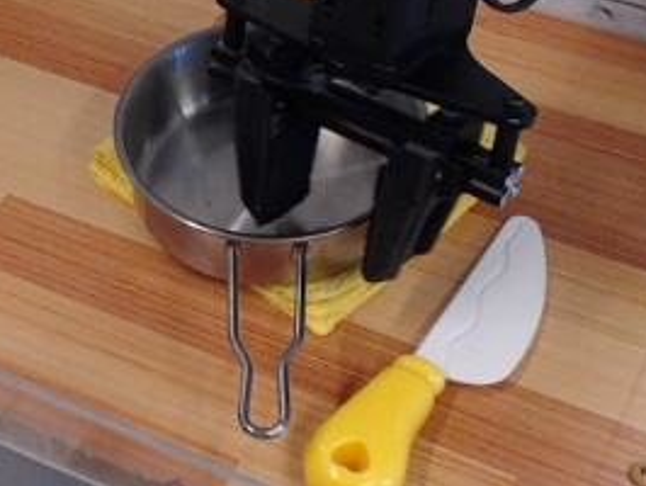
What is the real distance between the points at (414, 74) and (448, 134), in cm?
1.9
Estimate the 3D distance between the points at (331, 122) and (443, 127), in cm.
3.7
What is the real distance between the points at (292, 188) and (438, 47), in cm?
7.0
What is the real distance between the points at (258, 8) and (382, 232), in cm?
7.4
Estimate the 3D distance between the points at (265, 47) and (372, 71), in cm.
4.2
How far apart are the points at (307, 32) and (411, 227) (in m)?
0.062
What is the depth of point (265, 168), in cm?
44.0
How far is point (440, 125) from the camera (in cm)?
40.2
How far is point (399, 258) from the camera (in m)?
0.420
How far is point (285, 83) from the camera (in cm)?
42.8
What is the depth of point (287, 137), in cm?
44.5
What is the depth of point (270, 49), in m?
0.430
